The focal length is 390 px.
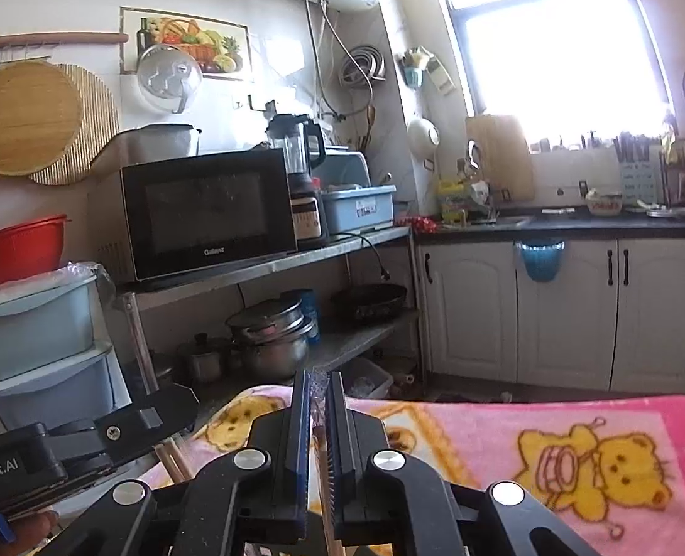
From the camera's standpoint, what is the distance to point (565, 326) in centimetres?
125.7

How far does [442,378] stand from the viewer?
5.272ft

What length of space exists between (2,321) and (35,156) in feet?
1.711

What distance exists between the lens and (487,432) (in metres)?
0.473

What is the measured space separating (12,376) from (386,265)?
1452 mm

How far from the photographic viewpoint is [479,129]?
5.805 feet

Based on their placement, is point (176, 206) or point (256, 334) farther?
point (256, 334)

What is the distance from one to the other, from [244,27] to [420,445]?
64.50 inches

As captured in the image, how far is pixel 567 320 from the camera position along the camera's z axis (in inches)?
49.23

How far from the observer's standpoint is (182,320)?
3.839 feet

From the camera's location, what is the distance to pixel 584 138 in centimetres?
152.1

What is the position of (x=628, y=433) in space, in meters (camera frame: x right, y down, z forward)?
(0.382, 0.200, 0.375)

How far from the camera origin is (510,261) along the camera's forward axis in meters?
1.353

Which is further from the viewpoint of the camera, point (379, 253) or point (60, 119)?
point (379, 253)

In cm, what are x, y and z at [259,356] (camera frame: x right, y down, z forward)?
(-22.7, 21.8, 103.5)

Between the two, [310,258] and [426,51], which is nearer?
[310,258]

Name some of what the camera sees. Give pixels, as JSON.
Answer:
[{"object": "single wooden chopstick", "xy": [334, 542]}, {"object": "pink cartoon-bear towel", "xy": [653, 442]}]

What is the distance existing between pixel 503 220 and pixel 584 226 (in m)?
0.440
